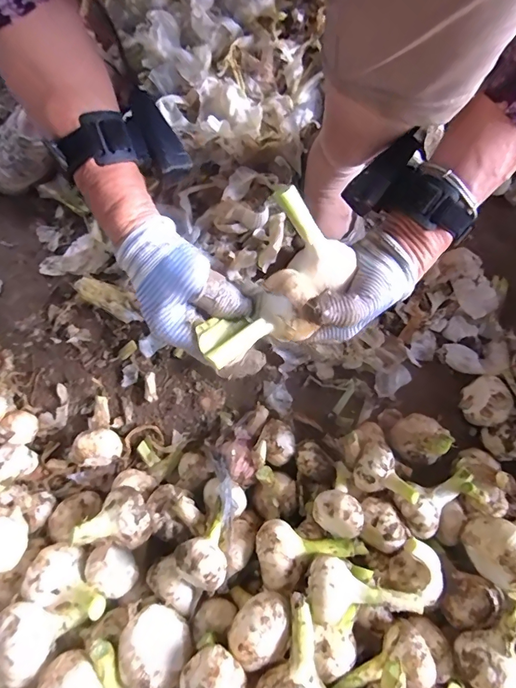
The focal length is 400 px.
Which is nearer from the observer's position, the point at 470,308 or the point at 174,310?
the point at 174,310

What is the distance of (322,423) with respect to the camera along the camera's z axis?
503 mm

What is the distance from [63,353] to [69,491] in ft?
0.55

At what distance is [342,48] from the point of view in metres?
0.26

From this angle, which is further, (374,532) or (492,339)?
(492,339)

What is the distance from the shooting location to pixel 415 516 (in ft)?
1.31

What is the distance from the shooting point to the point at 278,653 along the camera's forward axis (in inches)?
13.82

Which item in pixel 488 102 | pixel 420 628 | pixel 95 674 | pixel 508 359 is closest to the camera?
pixel 488 102

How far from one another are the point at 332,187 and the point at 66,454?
0.45m

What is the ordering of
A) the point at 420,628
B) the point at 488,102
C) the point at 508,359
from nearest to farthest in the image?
the point at 488,102
the point at 420,628
the point at 508,359

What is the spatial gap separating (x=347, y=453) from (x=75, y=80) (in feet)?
1.34

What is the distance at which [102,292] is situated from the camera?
1.672 feet

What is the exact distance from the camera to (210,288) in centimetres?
30.0

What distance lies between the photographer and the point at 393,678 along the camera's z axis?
1.000 ft

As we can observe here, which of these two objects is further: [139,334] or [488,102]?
[139,334]

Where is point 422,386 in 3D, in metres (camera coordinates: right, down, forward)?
(0.209, 0.055, 0.516)

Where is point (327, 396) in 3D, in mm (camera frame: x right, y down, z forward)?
(88, 66, 512)

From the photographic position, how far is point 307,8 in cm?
52.2

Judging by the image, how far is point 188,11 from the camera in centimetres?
51.4

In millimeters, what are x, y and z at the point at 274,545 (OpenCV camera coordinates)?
(16, 190, 381)

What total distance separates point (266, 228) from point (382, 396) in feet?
0.83

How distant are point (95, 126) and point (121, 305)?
0.26 metres

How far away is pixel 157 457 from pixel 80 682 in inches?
8.44
